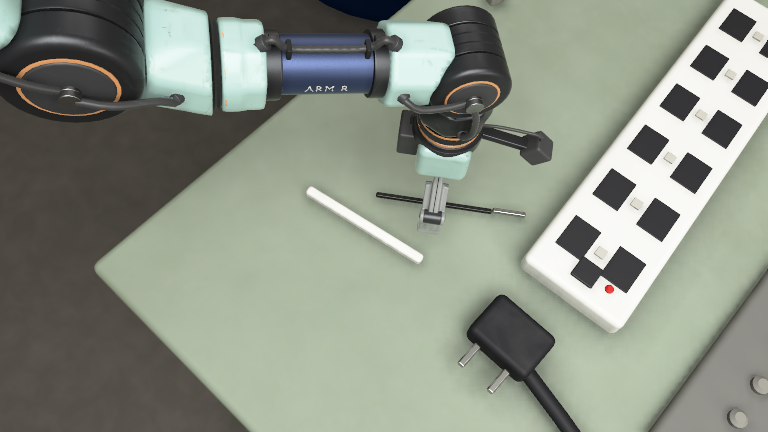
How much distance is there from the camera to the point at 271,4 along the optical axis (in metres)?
1.91

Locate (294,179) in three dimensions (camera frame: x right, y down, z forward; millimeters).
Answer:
(-108, -44, 867)

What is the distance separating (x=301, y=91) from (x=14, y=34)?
20.6 cm

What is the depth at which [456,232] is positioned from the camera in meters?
0.85

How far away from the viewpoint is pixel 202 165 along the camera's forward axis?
170.4 cm

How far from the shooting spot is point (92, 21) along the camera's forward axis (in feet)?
1.50

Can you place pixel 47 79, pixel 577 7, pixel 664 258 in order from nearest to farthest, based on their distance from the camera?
pixel 47 79, pixel 664 258, pixel 577 7

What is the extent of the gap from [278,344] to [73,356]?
910 mm

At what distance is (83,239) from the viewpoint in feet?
5.29

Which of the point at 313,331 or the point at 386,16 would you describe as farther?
the point at 386,16

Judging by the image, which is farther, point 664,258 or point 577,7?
point 577,7

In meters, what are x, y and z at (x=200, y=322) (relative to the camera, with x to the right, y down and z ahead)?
(-0.201, 0.117, 0.790)

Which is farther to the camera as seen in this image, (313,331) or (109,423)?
(109,423)

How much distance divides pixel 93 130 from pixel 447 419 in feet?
4.26

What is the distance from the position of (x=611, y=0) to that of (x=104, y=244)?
1.18 metres

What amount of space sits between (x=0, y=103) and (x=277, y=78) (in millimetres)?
1473

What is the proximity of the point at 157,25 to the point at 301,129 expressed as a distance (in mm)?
392

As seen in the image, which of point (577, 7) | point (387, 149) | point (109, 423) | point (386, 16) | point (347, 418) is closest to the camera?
point (347, 418)

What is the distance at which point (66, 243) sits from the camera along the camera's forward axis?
160.6 cm

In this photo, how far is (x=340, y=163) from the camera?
88.0 cm

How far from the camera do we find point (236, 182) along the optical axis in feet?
2.83

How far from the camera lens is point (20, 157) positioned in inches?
66.36

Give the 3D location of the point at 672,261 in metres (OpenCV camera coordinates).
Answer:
(0.341, 0.054, 0.852)
